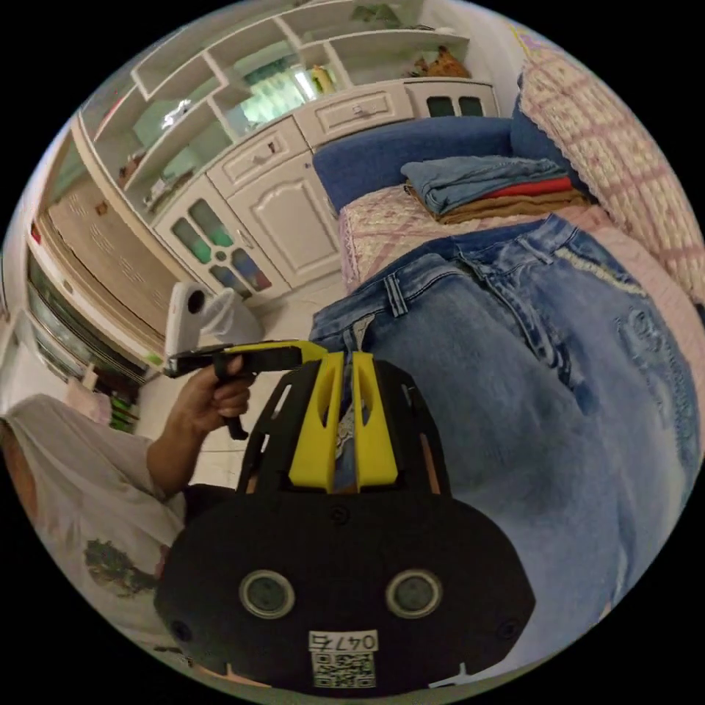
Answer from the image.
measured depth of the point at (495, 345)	18.3 centimetres.
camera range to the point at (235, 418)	23.5 centimetres.
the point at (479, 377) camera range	18.5 centimetres.
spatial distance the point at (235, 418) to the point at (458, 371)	27.3 centimetres.
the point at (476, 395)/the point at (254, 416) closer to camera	The point at (476, 395).
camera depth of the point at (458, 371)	20.2 centimetres.
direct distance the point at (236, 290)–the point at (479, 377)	178.5 centimetres.
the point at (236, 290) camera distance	147.2 centimetres.
